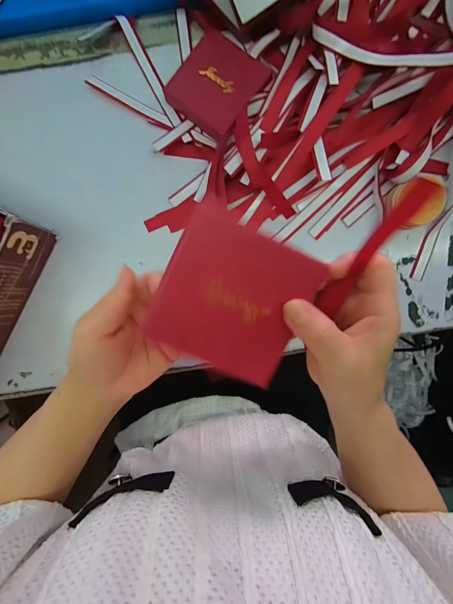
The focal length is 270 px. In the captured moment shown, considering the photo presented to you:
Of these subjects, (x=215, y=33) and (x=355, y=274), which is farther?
(x=215, y=33)

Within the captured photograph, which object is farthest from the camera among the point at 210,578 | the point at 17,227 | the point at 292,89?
the point at 292,89

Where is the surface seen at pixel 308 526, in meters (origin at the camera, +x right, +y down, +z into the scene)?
(0.055, 0.150, 0.179)

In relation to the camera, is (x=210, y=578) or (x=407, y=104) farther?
(x=407, y=104)

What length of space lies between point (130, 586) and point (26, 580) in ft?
0.262

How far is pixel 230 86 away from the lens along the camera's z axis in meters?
0.298

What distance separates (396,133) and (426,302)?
20.0 cm

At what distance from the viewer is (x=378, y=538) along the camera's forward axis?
200 mm

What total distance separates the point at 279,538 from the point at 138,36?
0.510 meters

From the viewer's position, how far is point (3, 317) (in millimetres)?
305

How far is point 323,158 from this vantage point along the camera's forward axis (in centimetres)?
30.1

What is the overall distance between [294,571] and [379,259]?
7.72 inches

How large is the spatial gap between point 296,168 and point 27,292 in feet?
1.155

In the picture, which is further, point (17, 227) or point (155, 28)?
point (155, 28)

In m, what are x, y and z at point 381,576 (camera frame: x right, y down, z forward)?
(0.091, 0.162, 0.157)

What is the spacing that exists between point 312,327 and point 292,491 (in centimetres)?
13.6

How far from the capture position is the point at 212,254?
155 millimetres

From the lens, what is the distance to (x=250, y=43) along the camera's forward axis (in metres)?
0.317

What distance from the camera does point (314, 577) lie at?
15.4cm

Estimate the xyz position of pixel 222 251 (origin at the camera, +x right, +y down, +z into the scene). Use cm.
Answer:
(-0.2, -3.0, 15.7)

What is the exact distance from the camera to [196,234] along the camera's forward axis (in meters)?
0.152

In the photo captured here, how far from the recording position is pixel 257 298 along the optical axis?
0.163 m

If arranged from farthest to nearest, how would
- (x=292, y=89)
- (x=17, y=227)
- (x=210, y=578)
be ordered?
(x=292, y=89), (x=17, y=227), (x=210, y=578)
